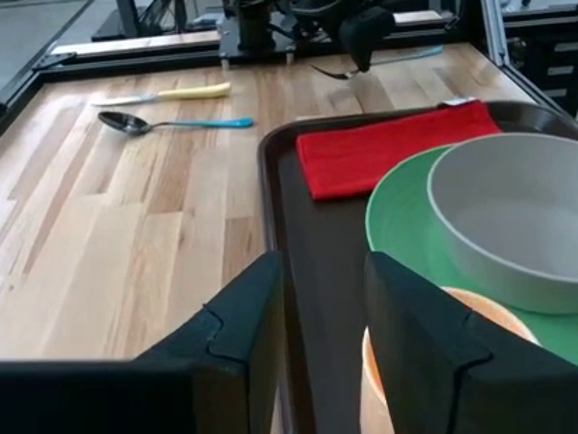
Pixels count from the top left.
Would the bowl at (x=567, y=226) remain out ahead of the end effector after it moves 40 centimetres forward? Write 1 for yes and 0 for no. 0
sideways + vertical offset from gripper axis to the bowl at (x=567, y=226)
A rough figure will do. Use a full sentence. To center the bowl at (x=567, y=226) on the tool axis, the gripper moves 0.23 metres to the right and 0.10 metres down.
